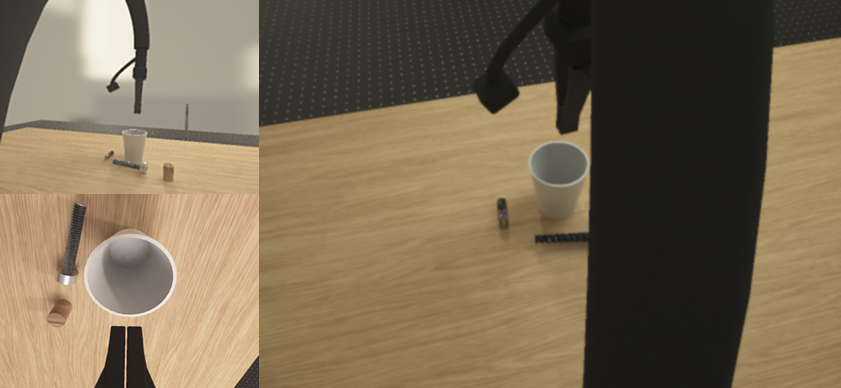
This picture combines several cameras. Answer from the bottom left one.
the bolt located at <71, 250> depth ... 0.214m
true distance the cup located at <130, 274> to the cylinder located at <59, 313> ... 0.118m
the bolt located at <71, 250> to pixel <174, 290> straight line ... 0.164m
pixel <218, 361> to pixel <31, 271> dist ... 0.390m
